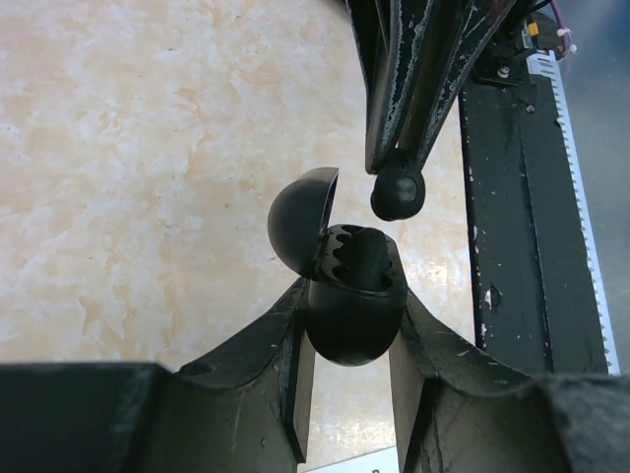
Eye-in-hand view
<question>How far is pixel (92, 289) from where the picture was taken? Answer in a sentence.</question>
<answer>I'd estimate 33.4 centimetres.</answer>
<question>Camera-wise, pixel (185, 304) or pixel (274, 233), which is closer? Answer in a sentence.</question>
<answer>Pixel (274, 233) is nearer.</answer>
<question>How far away from the viewer does pixel (259, 83) sit? Tell me briefly.</question>
<answer>About 43.1 centimetres from the camera.</answer>
<question>In this picture, how far from the camera is pixel (158, 231)? Tell me briefly.</question>
<answer>About 35.8 centimetres from the camera.</answer>
<question>From pixel (185, 304), how far is pixel (259, 83)? Tell me briefly.</question>
<answer>23.0 centimetres</answer>
<question>distance pixel (555, 162) and pixel (274, 233)
Tell me briefly.</question>
<answer>Roughly 43.4 centimetres in a straight line.</answer>
<question>How far is pixel (555, 162) from me, looking through this camera? Tell me briefly.</question>
<answer>Estimated at 43.3 centimetres.</answer>
<question>Based on this photo, what's the distance between pixel (347, 221) and pixel (158, 231)? Tell me briefly.</question>
<answer>15.9 centimetres</answer>
